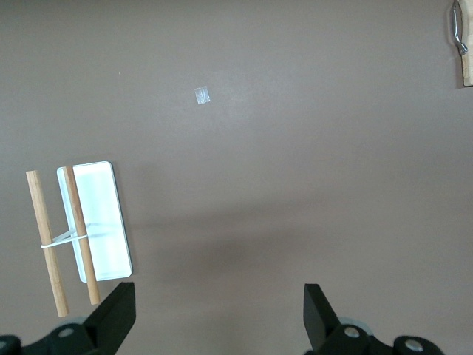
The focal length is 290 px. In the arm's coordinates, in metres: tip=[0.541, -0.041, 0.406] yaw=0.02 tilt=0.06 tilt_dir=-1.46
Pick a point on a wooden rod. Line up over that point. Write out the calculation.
Wooden rod: pixel (32, 175)
Where the gripper would land: (232, 180)
Gap right in the picture ≈ -0.302 m
Gap up in the picture ≈ 0.035 m
Picture right, in the arm's axes = (cos(yaw), sin(yaw)) = (cos(0.02), sin(0.02)) = (1.000, 0.020)
Picture up, in the arm's axes = (-sin(yaw), cos(yaw)) = (-0.020, 1.000)
Move = gap right · picture right + gap up · picture up = -0.302 · (1.000, 0.020) + 0.035 · (-0.020, 1.000) = (-0.303, 0.029) m
Target = tip + move = (0.541, -0.041) + (-0.303, 0.029) = (0.238, -0.012) m
Distance to move = √((-0.303)² + 0.029²) = 0.304 m
Lined up before moving (within 0.02 m)? 0.304 ≥ 0.02, so no
